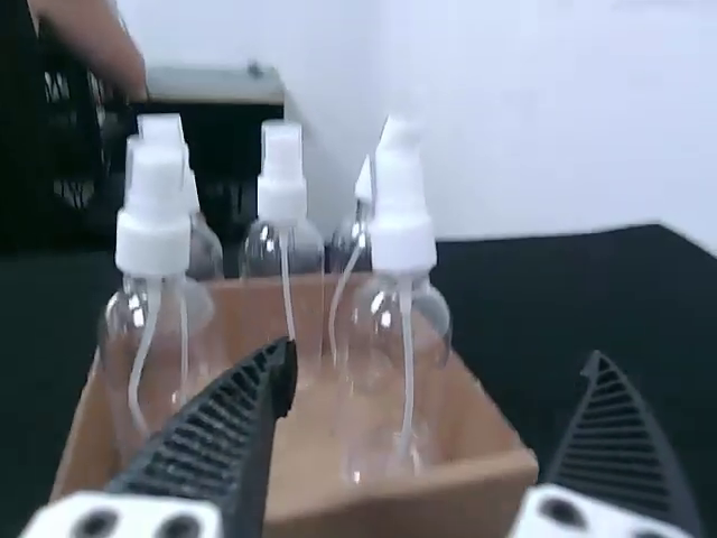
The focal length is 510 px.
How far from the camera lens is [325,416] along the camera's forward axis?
0.25m

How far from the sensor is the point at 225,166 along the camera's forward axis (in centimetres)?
166.9

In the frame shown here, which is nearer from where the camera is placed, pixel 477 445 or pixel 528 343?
pixel 477 445

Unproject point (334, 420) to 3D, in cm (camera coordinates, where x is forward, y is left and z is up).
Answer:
(24.1, 0.8, -7.4)

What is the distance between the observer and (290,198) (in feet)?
0.73

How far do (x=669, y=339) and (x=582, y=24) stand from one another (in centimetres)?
45.8

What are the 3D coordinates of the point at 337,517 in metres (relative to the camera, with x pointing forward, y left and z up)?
(0.151, 0.004, -0.075)

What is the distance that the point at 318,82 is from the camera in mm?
1571

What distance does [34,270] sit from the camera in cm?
35.6

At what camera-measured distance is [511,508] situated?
0.17m

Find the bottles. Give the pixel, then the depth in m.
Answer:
(151,325), 0.166 m

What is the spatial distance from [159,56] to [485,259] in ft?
5.44

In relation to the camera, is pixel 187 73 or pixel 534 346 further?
pixel 187 73

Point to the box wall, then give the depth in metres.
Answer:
(392,493), 0.153 metres

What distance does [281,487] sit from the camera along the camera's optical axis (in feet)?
0.70

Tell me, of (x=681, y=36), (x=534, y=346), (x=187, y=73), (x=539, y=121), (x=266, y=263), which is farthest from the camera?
(x=187, y=73)

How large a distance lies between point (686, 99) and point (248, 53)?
4.600 feet

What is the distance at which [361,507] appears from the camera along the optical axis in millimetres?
152

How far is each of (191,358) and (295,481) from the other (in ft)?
0.26
